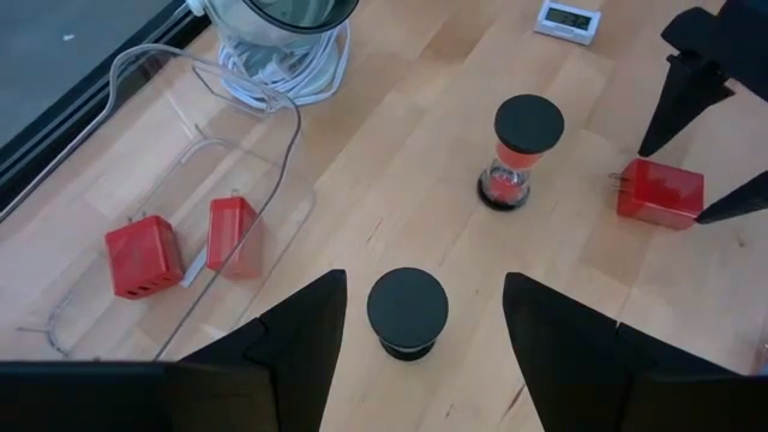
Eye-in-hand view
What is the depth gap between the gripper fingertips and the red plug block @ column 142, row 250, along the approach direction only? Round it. Roughly 19 cm.
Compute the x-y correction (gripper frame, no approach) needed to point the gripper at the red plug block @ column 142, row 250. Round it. Left 21 cm and down 7 cm.
